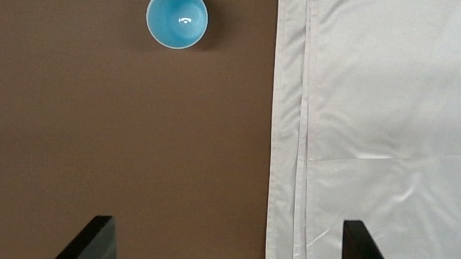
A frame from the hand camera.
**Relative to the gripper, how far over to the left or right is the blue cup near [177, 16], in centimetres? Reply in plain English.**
With respect to the gripper tips, the lateral displacement of the blue cup near [177, 16] is 10.0 cm left.

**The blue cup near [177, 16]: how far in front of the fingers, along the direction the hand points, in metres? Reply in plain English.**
The forward distance from the fingertips along the gripper's axis to the blue cup near [177, 16] is 0.402 m.

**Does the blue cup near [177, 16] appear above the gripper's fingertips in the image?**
Yes.

